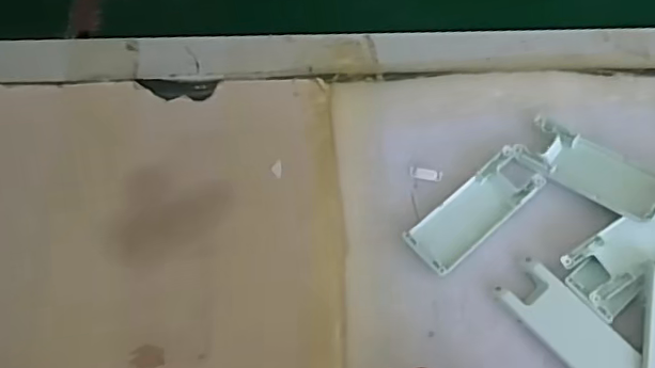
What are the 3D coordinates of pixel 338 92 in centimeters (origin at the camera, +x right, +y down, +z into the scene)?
(0.9, -6.9, 46.0)

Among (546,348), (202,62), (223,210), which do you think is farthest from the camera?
(202,62)

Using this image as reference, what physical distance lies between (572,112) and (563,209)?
8.2 cm

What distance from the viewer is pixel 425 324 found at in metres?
0.39

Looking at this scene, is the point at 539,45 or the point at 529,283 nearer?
the point at 529,283

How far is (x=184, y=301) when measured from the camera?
40.1 cm

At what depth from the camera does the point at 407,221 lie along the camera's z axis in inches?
16.35

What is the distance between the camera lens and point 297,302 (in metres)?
0.40

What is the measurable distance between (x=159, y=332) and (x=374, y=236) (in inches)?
6.19

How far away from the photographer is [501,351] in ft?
1.23

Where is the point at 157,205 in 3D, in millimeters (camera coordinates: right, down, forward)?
(-121, 16, 432)

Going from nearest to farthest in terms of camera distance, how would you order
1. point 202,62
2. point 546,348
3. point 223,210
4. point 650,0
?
point 546,348 < point 223,210 < point 202,62 < point 650,0

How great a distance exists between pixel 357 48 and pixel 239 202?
0.514 feet

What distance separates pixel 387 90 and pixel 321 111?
0.05 metres

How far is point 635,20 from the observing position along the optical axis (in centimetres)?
132.1

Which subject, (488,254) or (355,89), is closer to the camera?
(488,254)

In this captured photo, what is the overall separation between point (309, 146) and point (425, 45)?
0.429 ft

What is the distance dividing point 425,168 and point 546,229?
0.10 meters

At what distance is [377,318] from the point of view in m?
0.39

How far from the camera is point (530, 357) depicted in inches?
14.62

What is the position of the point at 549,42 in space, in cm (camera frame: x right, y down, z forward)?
(18.1, -11.4, 48.5)

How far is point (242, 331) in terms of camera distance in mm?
391
